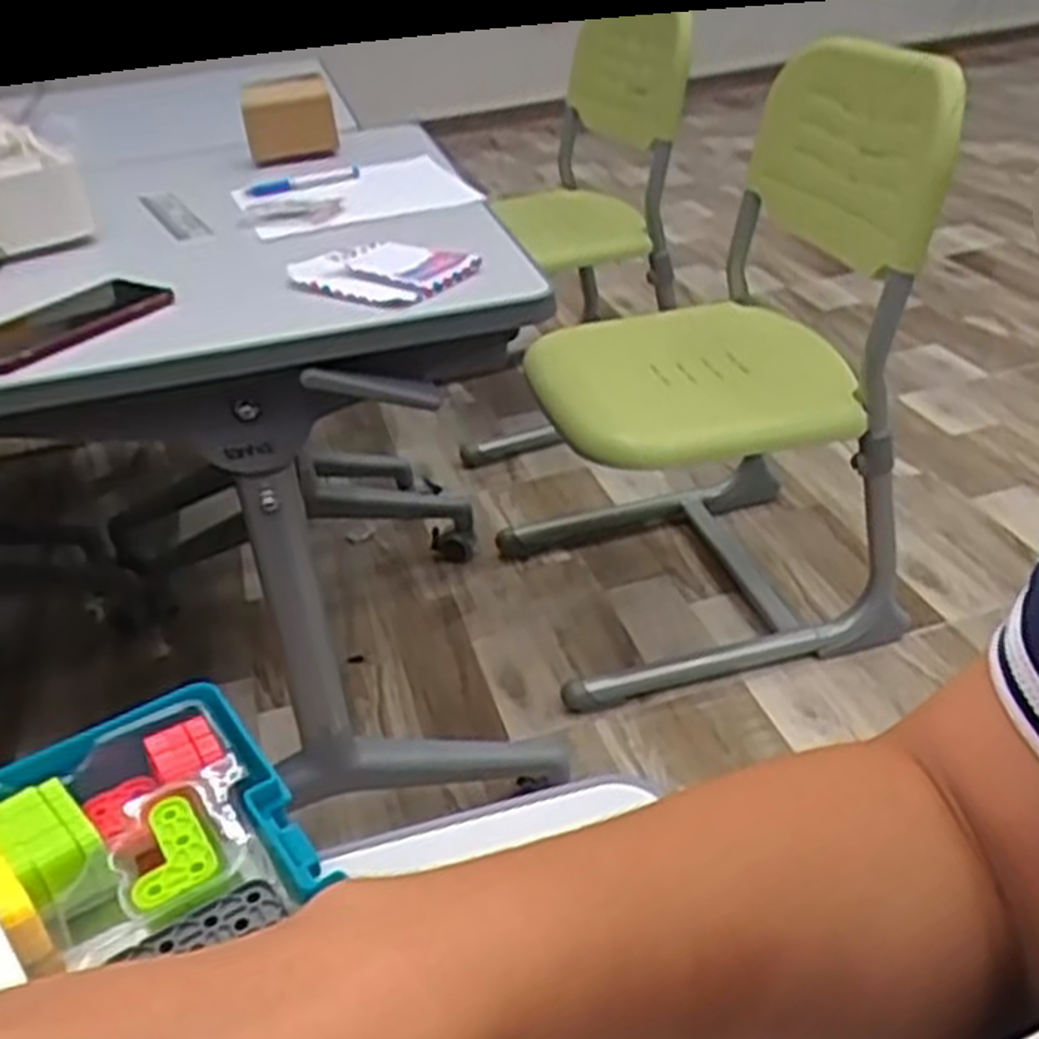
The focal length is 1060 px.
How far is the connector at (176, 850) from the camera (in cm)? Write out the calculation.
Opposite edges: (175, 793), (175, 901)
True size ≈ 3.2 cm
Size in pixels = 901 − 793 = 108 px
Distance from the camera = focal length × true size / size in pixels = 1060 × 3.2 / 108 = 31.4 cm
